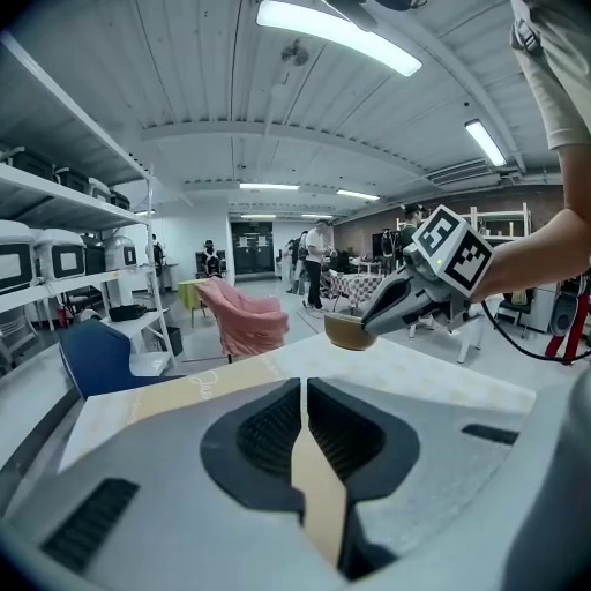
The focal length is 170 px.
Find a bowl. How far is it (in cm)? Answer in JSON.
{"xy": [344, 331], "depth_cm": 26.8}
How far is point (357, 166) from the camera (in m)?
3.13
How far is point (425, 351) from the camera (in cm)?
172.4
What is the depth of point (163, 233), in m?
4.00
